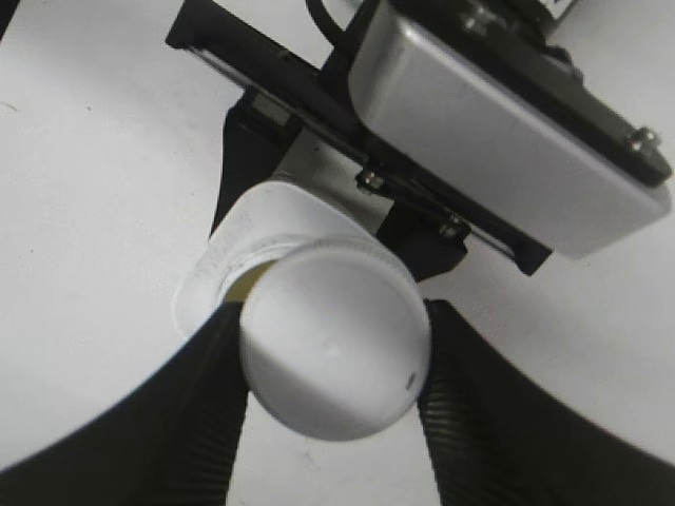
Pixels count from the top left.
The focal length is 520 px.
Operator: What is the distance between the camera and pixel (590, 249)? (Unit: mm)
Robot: 120 mm
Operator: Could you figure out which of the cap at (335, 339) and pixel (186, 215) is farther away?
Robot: pixel (186, 215)
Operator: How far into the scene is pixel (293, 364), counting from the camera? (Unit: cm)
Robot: 11 cm
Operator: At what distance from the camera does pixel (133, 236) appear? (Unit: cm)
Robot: 24 cm
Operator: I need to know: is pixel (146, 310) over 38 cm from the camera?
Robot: no
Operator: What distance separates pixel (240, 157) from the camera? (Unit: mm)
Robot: 188 mm
